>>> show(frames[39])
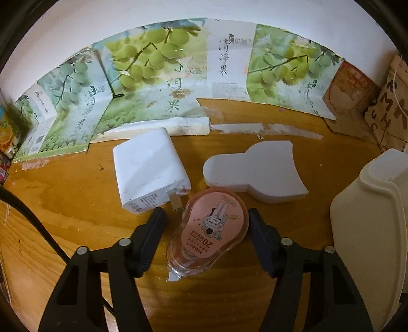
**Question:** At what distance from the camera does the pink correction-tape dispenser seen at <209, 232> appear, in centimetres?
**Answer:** 10.0 centimeters.

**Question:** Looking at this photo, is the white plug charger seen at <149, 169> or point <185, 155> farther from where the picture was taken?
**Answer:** Point <185, 155>.

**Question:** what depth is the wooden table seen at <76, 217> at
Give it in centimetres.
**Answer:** 11.6 centimeters.

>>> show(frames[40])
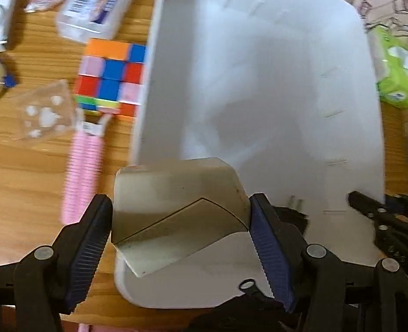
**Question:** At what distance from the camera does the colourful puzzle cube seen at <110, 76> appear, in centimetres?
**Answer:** 19.5 centimeters.

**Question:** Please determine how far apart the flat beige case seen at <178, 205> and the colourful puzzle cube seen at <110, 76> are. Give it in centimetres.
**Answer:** 13.9 centimeters.

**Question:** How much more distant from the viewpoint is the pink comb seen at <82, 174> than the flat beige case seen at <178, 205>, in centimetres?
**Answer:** 10.8 centimeters.

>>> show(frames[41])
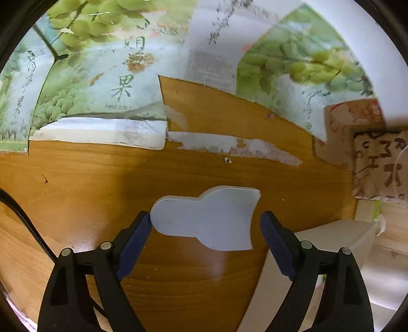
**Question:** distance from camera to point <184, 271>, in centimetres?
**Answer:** 13.4 centimeters.

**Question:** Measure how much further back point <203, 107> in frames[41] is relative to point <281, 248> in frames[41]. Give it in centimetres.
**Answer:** 5.5 centimeters.

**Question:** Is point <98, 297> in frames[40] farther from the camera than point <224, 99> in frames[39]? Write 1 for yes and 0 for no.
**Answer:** 1

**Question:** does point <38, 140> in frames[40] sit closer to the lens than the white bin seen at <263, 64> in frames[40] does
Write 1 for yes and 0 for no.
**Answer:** 1

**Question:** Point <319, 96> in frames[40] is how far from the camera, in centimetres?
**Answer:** 32.3 centimeters.

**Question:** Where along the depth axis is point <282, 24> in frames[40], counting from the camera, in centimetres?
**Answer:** 31.2 centimeters.

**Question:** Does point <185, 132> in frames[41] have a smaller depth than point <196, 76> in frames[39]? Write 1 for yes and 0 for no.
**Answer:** 1

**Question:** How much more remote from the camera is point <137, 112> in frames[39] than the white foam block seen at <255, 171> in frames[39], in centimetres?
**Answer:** 5.9 centimeters.

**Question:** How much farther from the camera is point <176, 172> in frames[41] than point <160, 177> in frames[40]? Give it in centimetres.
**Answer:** 2.2 centimeters.

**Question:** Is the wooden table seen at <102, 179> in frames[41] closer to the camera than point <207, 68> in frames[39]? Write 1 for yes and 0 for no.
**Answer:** 1

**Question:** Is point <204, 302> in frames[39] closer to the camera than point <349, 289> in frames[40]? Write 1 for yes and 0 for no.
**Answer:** 0

